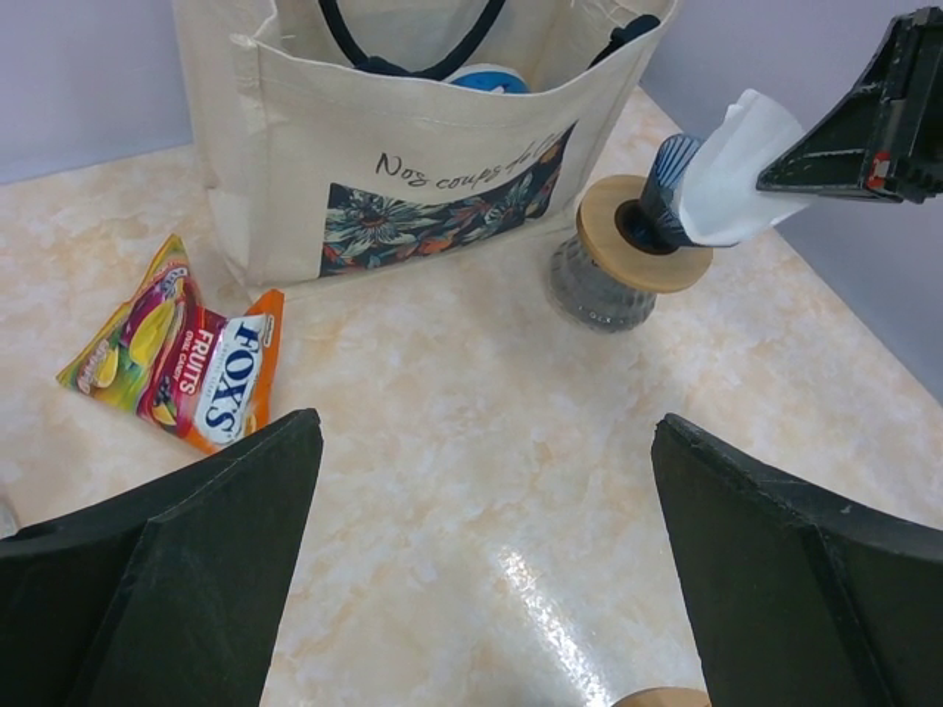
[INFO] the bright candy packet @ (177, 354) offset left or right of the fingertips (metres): left: 0.20
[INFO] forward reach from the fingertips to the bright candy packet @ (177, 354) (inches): 6
